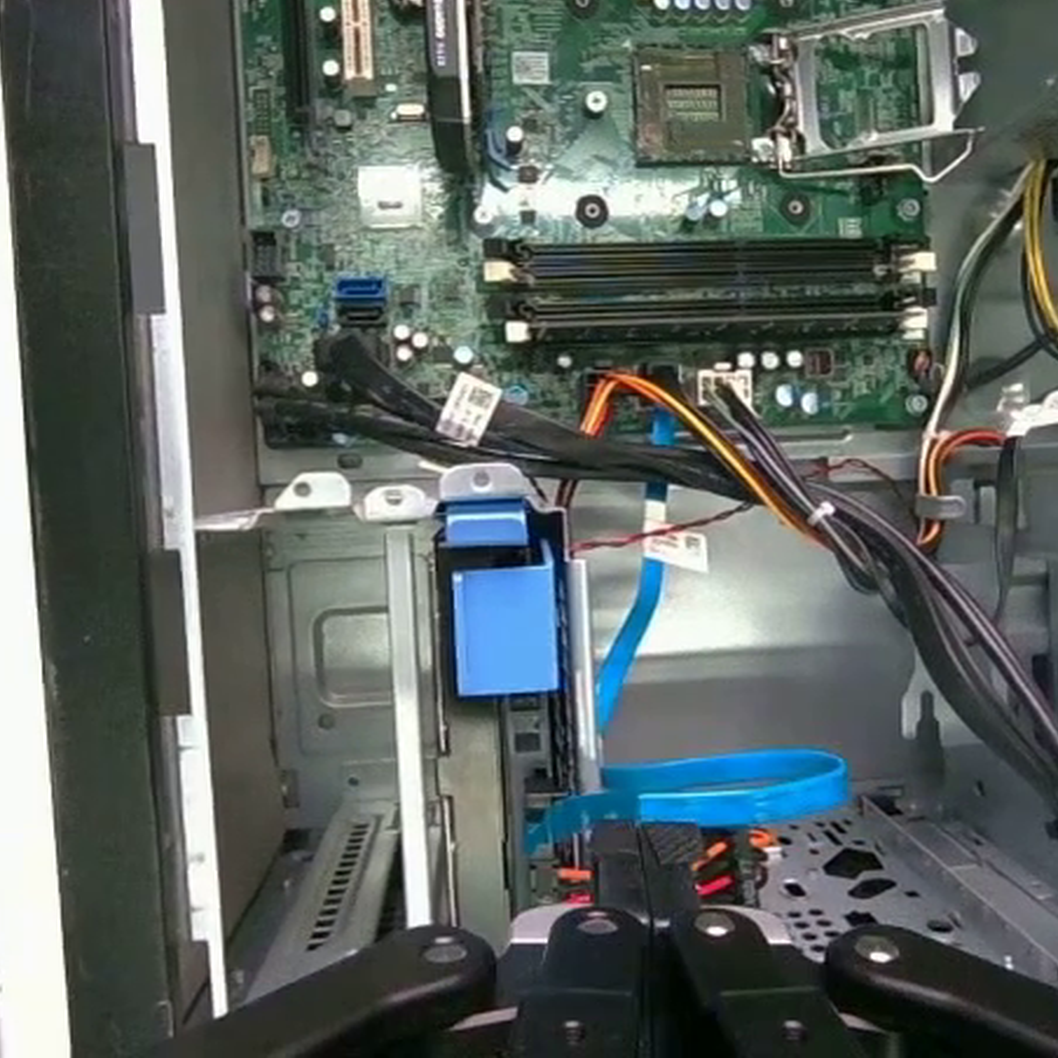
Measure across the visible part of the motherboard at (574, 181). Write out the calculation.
Physical size ~ 24.4 cm
Edges: (246, 181), (921, 181)
Apparent size = 921 - 246 = 675 px
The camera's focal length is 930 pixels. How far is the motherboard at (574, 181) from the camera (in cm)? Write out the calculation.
Depth = focal length * physical size / apparent size = 930 * 24.4 / 675 = 33.6 cm
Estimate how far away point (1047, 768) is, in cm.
23.6
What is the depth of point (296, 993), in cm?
9.6
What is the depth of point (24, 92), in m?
0.17
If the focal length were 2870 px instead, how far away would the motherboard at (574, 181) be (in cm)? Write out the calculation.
Depth = focal length * physical size / apparent size = 2870 * 24.4 / 675 = 103.7 cm
